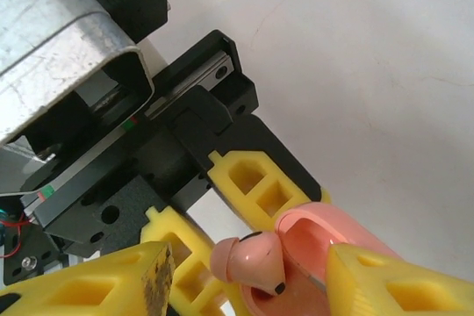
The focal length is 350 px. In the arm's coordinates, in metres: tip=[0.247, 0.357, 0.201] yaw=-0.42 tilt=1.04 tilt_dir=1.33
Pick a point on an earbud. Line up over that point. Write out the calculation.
Earbud: at (250, 262)
Going straight down, the gripper lands at: (249, 258)
Gap right in the image ≈ 0.000 m
Gap up in the image ≈ -0.001 m
Image right, in the arm's axes = (cos(yaw), sin(yaw)) = (cos(-0.42), sin(-0.42)) = (0.913, -0.408)
Image up, in the arm's axes = (-sin(yaw), cos(yaw)) = (0.408, 0.913)
Move = gap right × image right + gap up × image up = 0.000 × (0.913, -0.408) + (-0.001) × (0.408, 0.913) = (0.000, -0.001) m
Goal = tip + move = (0.247, 0.357) + (0.000, -0.001) = (0.247, 0.356) m
Distance to move = √(0.000² + (-0.001)²) = 0.001 m
Lined up before the move (within 0.02 m)? 0.001 < 0.02, so yes
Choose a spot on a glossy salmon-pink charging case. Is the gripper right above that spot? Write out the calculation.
Glossy salmon-pink charging case: at (295, 315)
Going straight down, the gripper lands at: (249, 258)
Gap right in the image ≈ 0.008 m
Gap up in the image ≈ -0.013 m
Image right, in the arm's axes = (cos(yaw), sin(yaw)) = (cos(-0.42), sin(-0.42)) = (0.913, -0.408)
Image up, in the arm's axes = (-sin(yaw), cos(yaw)) = (0.408, 0.913)
Move = gap right × image right + gap up × image up = 0.008 × (0.913, -0.408) + (-0.013) × (0.408, 0.913) = (0.002, -0.015) m
Goal = tip + move = (0.247, 0.357) + (0.002, -0.015) = (0.249, 0.342) m
Distance to move = √(0.002² + (-0.015)²) = 0.015 m
Lined up (within 0.02 m)? 0.015 < 0.02, so yes
